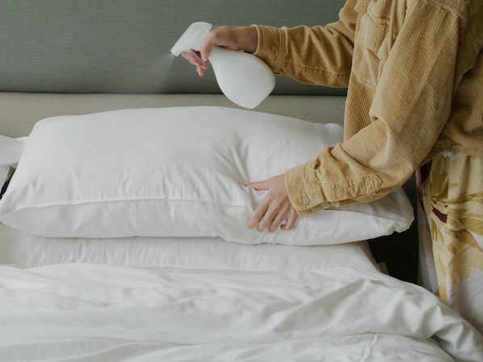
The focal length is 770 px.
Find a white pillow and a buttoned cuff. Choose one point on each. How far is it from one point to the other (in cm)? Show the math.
White pillow: pixel (175, 178), depth ~ 131.0 cm
Buttoned cuff: pixel (304, 190), depth ~ 123.7 cm
Offset in the image plane ~ 21.1 cm
Depth offset = 131.0 - 123.7 = 7.3 cm
Total distance = sqrt(offset in the image plane**2 + depth offset**2) = sqrt(21.1**2 + 7.3**2) = 22.3 cm
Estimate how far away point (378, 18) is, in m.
1.171
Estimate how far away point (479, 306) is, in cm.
120.9
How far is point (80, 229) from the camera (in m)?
1.333
